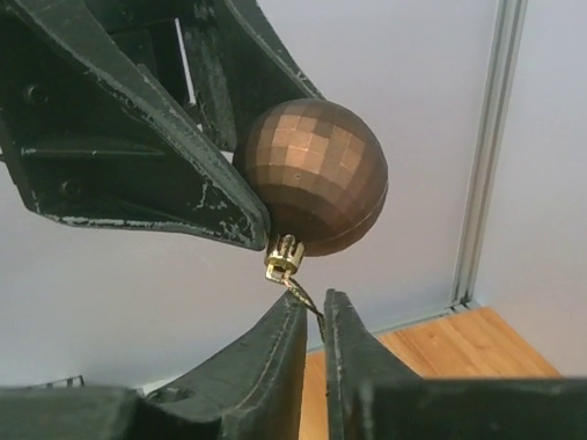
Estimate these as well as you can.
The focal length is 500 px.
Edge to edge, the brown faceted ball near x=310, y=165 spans 36 mm.
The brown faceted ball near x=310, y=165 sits 132 mm from the camera.
